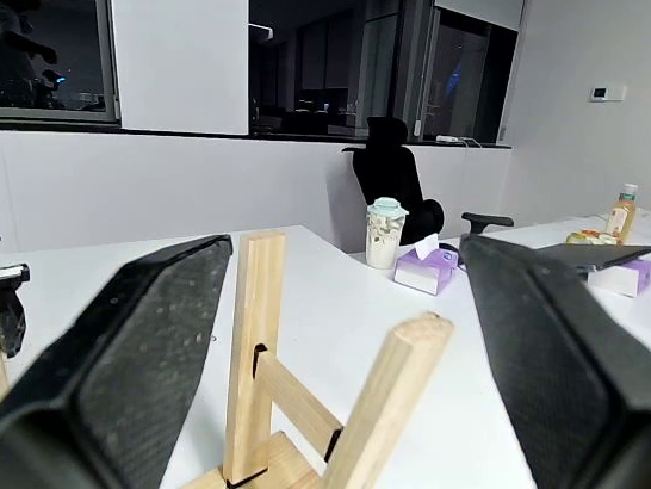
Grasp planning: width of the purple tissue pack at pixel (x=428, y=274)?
Looks like 3.0 in.

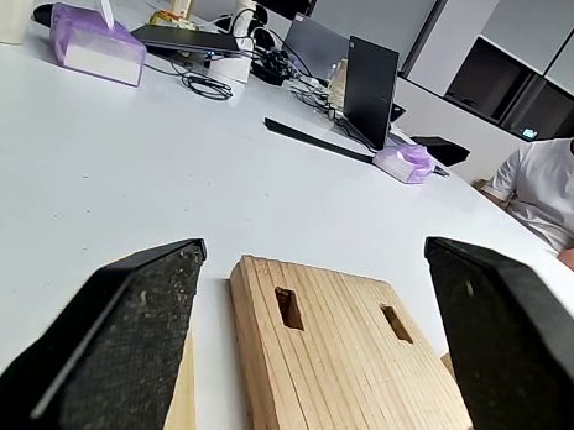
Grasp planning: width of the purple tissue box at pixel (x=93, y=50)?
Looks like 2.9 in.

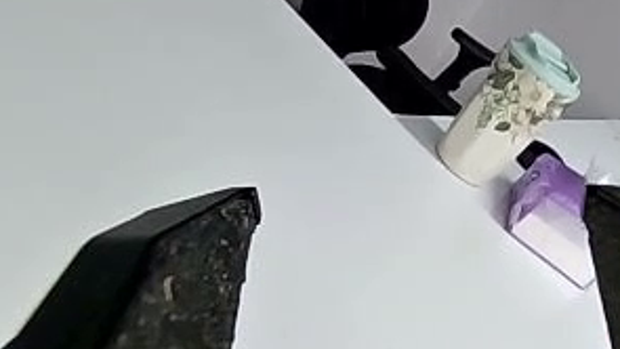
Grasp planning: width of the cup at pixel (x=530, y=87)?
Looks like 2.7 in.

